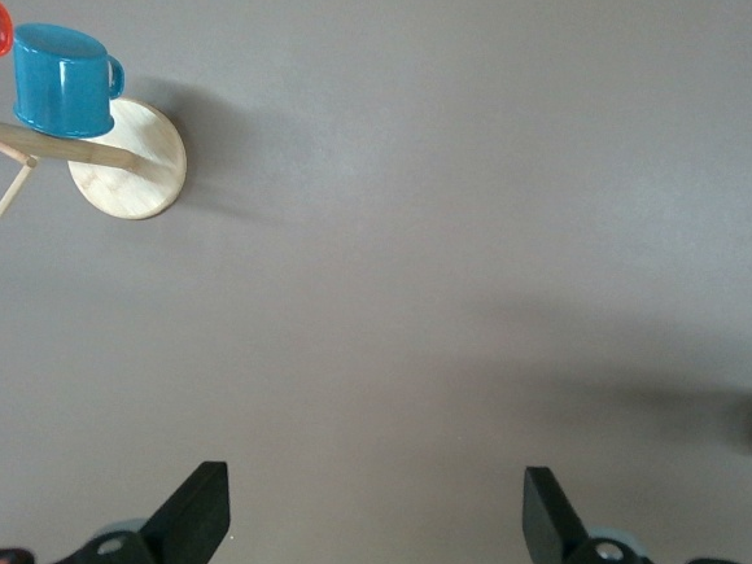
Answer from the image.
The cup at column 69, row 79 has a width of 9 centimetres.
